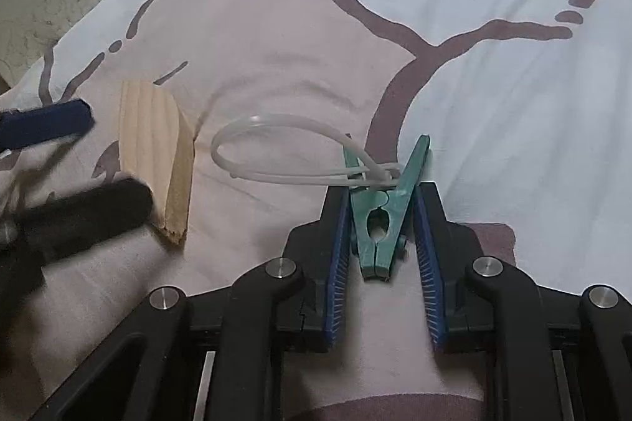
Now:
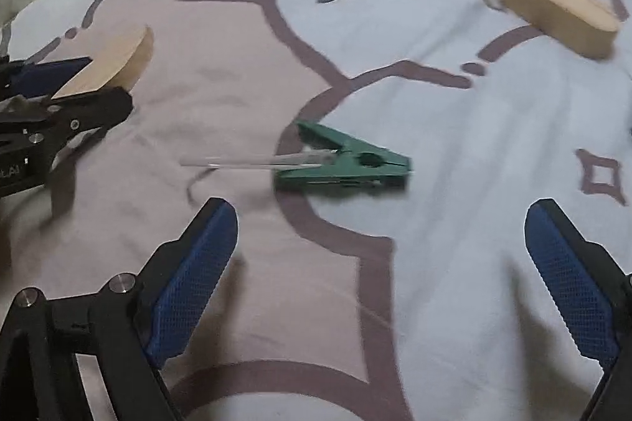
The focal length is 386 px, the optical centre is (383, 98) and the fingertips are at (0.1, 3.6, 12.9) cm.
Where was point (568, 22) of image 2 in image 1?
out of view
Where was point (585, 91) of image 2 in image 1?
out of view
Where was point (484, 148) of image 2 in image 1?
[602, 100]
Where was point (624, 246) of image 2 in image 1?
out of view
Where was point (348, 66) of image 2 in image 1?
[431, 33]
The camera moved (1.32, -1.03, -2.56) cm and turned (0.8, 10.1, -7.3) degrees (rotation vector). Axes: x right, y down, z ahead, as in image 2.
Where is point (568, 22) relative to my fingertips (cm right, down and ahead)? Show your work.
Same point in image 1: out of view, so can't triangulate
Estimated depth: about 21.8 cm
Right of the camera: about 11.6 cm
Down from the camera: about -4.7 cm
From the fingertips = (right, down, depth) - fingertips = (11.6, -4.7, 21.8) - (0.1, 3.6, 12.9) = (11.5, -8.3, 8.9) cm
Is that point where the fingertips would close? no
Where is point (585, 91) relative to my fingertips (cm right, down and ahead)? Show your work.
Same point in image 1: out of view, so can't triangulate
Estimated depth: about 19.4 cm
Right of the camera: about 11.3 cm
Down from the camera: about -0.4 cm
From the fingertips = (right, down, depth) - fingertips = (11.3, -0.4, 19.4) - (0.1, 3.6, 12.9) = (11.2, -4.0, 6.5) cm
Is that point where the fingertips would close? no
